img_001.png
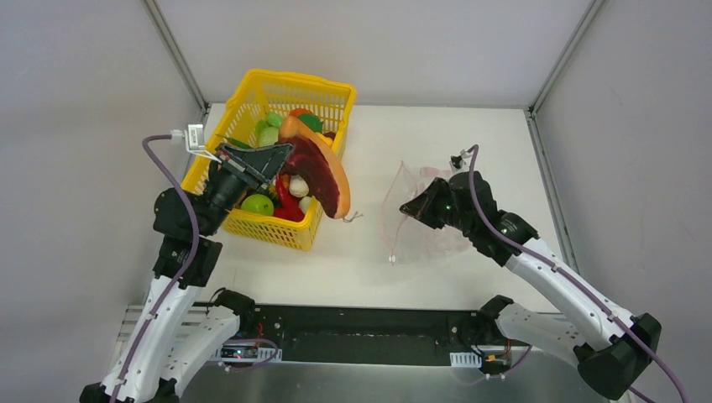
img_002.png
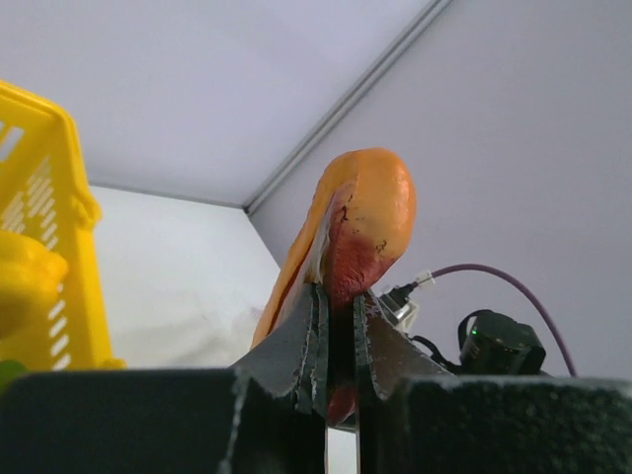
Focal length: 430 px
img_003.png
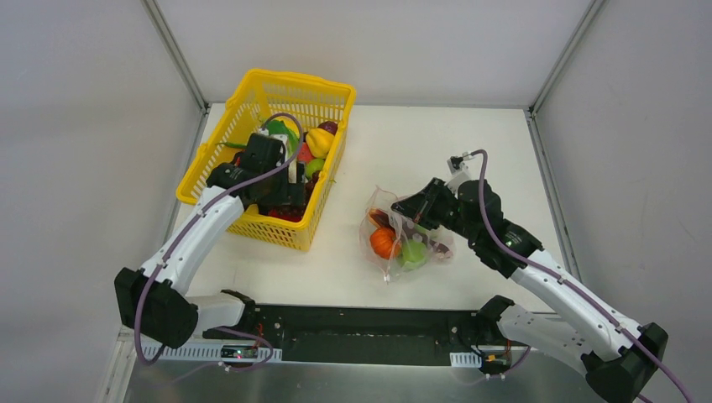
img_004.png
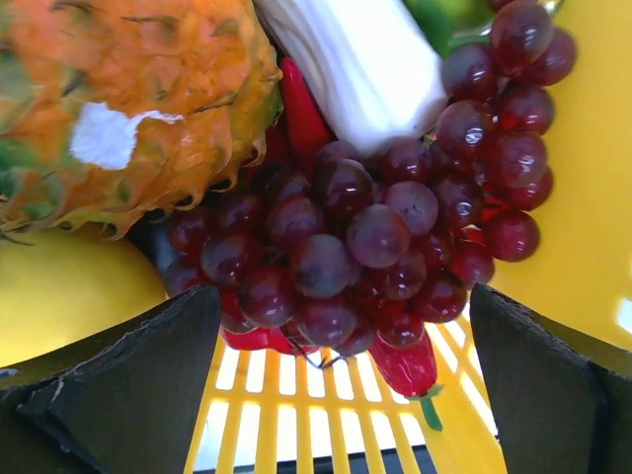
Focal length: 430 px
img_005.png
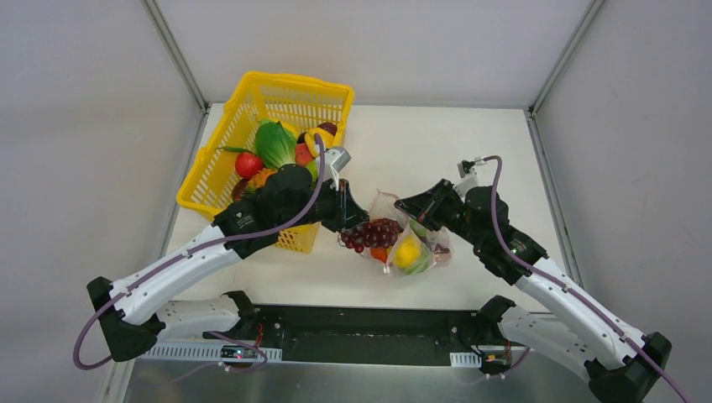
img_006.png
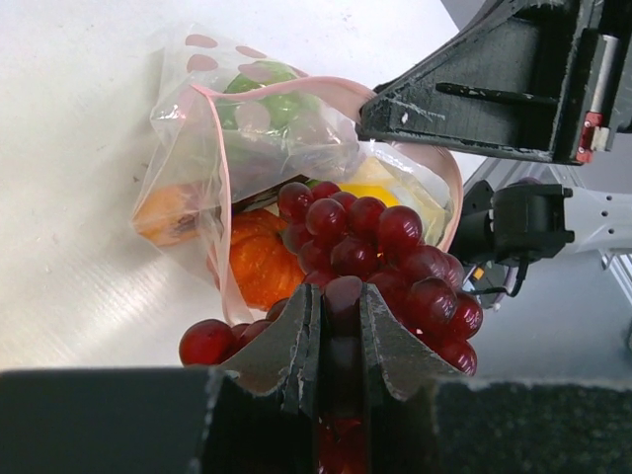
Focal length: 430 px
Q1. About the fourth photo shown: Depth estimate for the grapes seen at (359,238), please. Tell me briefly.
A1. About 135 millimetres.

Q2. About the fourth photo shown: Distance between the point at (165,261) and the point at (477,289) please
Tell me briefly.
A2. Just about 123 millimetres.

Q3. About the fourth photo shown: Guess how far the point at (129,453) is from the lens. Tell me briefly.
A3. Maybe 91 millimetres.

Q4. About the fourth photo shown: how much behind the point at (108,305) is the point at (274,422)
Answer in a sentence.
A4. My estimate is 30 millimetres.

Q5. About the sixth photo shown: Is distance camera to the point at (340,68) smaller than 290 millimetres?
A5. no

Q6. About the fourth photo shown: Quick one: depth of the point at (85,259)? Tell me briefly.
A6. Around 168 millimetres.

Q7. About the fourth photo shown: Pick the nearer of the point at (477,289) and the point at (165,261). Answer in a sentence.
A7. The point at (477,289) is closer.

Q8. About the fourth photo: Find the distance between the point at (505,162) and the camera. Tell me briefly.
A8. About 142 millimetres.

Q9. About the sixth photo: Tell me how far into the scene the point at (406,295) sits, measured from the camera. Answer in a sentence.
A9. The depth is 154 millimetres.

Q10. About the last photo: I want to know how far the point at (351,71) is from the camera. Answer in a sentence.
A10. The depth is 510 millimetres.

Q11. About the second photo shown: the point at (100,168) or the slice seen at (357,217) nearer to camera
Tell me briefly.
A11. The slice seen at (357,217), I think.

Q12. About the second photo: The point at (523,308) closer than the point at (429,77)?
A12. yes

